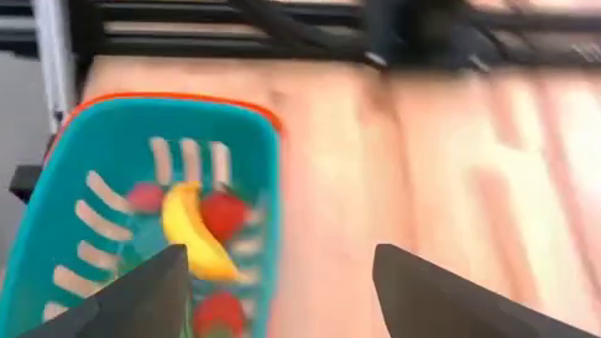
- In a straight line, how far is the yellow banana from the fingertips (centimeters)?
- ~21 centimeters
